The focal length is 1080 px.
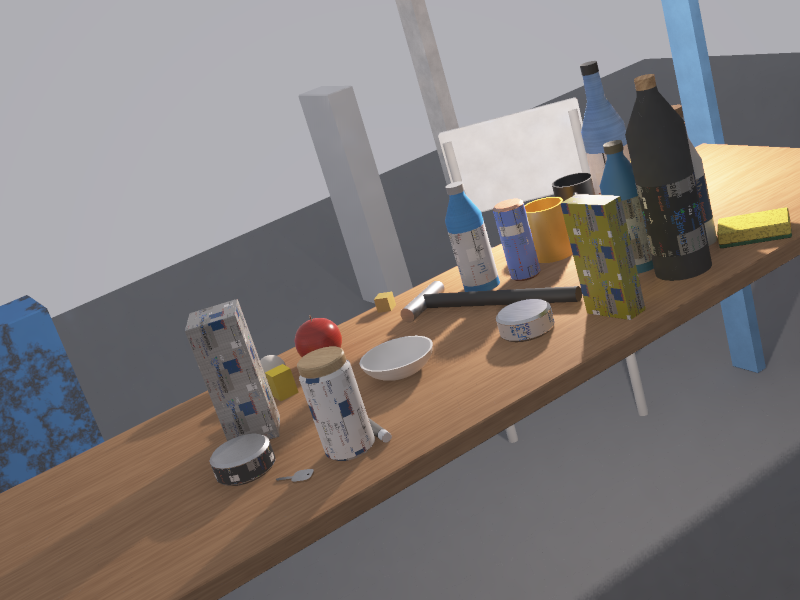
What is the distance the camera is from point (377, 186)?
4.283 metres

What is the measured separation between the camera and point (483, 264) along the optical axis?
72.20 inches

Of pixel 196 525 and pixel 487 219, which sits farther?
pixel 487 219

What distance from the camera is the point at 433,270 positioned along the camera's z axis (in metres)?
4.738

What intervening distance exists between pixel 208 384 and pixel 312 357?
0.190 metres

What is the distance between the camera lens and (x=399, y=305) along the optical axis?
1908 mm

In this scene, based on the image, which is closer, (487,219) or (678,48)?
(678,48)

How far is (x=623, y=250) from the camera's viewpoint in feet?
5.091

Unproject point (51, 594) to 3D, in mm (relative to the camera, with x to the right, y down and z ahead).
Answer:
(-426, 360, 1322)

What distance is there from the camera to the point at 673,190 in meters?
1.609

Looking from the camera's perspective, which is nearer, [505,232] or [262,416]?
[262,416]

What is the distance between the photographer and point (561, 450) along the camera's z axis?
3022 mm

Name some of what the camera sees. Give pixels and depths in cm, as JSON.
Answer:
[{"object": "box", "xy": [603, 255], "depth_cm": 156.2}, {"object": "mug", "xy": [548, 229], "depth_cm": 186.8}]

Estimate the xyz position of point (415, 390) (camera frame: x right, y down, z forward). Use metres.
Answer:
(0.022, 0.131, 1.565)

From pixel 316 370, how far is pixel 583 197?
0.487 m

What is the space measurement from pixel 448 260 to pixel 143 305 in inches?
66.52

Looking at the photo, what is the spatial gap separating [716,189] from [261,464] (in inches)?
40.93

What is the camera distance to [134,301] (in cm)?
562.2
